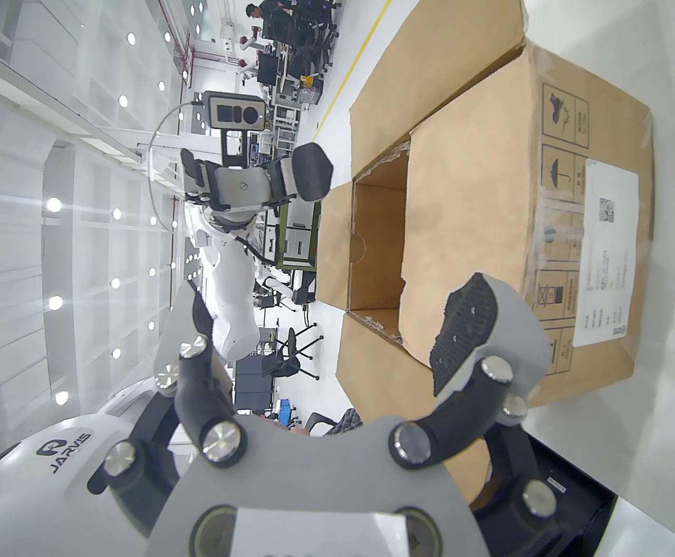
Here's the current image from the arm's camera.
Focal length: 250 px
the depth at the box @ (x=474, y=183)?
around 7.2 inches
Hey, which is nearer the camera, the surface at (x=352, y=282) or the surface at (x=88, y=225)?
the surface at (x=352, y=282)
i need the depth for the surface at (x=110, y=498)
around 11.1 inches
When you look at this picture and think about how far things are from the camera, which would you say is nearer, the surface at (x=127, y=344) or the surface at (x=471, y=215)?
the surface at (x=471, y=215)
